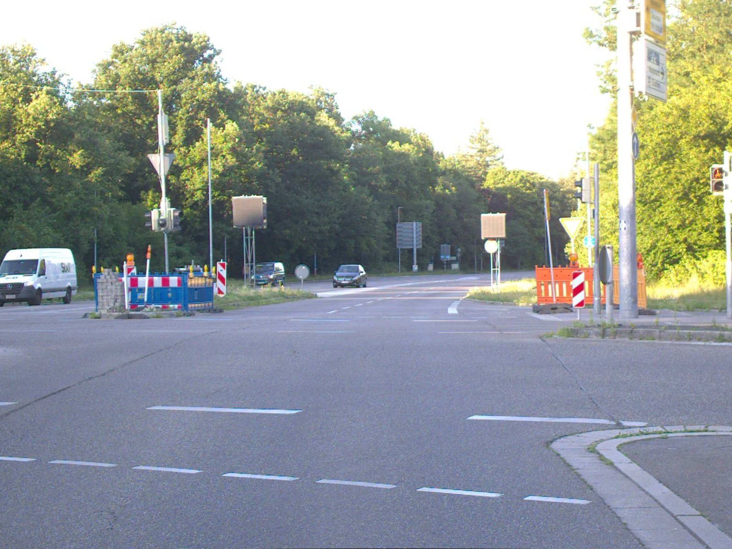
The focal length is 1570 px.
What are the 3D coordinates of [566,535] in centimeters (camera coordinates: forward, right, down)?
(817, 105, 135)

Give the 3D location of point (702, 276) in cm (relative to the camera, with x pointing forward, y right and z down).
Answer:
(5876, 1263, 5)

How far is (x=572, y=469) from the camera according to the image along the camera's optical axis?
10.4m

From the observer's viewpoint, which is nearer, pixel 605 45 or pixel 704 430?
pixel 704 430

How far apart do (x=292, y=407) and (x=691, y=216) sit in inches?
1854

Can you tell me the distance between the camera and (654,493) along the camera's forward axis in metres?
9.46

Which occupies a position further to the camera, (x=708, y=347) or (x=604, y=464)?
(x=708, y=347)

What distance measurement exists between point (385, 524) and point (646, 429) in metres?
4.58

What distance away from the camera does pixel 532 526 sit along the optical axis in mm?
8442

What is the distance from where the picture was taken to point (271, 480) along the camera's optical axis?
9985 millimetres

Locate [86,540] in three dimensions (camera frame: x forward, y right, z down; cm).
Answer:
(817, -145, 137)

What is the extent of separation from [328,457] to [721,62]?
69.9 meters

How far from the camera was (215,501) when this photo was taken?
9.26 m

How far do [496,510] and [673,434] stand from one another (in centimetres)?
375

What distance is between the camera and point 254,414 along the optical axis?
45.7 feet

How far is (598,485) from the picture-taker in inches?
391

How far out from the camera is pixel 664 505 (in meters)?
9.02

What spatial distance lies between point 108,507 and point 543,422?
4.89m

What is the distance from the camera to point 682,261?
64.0m

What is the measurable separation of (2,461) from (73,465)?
615 millimetres

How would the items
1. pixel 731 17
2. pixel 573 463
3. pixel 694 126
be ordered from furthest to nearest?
pixel 731 17, pixel 694 126, pixel 573 463

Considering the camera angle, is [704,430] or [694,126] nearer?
[704,430]

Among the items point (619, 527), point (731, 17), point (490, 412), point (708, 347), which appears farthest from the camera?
point (731, 17)
